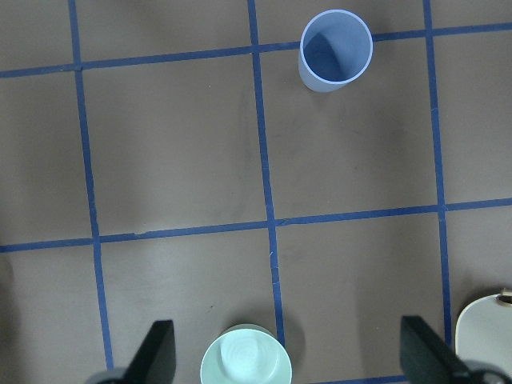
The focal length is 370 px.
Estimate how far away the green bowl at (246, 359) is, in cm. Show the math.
True span ≈ 10.9 cm
Opposite edges: (205, 354), (287, 354)
Apparent span = 287 - 205 = 82 px
Distance = focal length × true span / apparent span = 370 × 10.9 / 82 = 49.2 cm
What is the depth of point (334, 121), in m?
0.506
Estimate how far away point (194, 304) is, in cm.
52.2
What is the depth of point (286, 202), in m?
0.513
